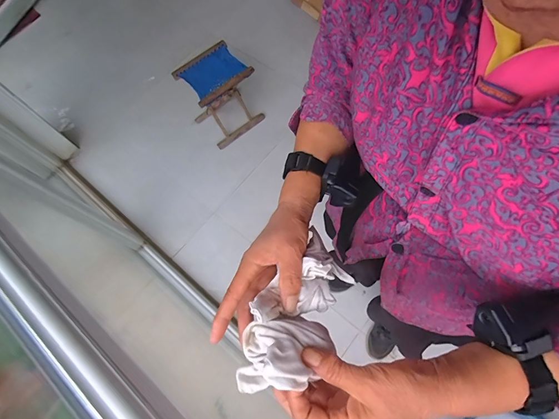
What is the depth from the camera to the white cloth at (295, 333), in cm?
32.5
